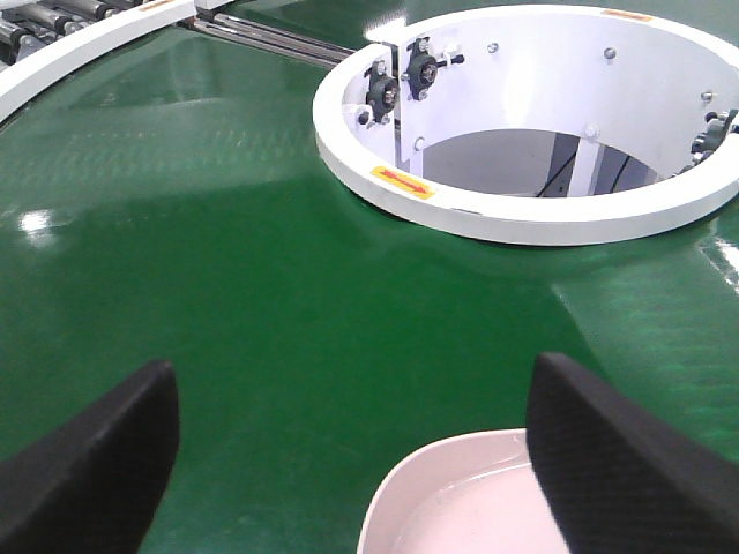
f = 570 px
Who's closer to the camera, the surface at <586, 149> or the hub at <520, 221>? hub at <520, 221>
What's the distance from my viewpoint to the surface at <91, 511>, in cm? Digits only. 8.1
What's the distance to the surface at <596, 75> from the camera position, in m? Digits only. 1.004
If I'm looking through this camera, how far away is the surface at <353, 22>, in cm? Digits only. 114.8
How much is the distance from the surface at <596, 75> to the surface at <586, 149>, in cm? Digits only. 14.8
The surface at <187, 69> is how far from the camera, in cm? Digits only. 100.5
